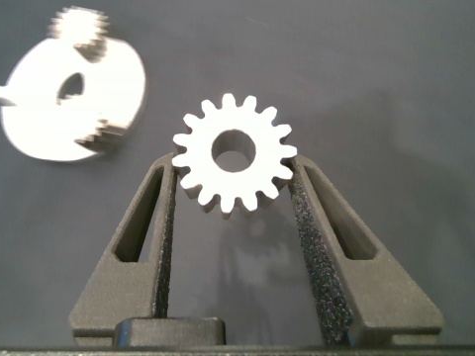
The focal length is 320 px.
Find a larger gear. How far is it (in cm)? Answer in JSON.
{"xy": [233, 129], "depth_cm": 11.2}
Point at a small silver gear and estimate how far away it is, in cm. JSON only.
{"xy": [79, 24], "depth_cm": 30.2}
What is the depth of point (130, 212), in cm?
9.3
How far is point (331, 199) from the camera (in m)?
0.095
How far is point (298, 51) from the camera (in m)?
0.272
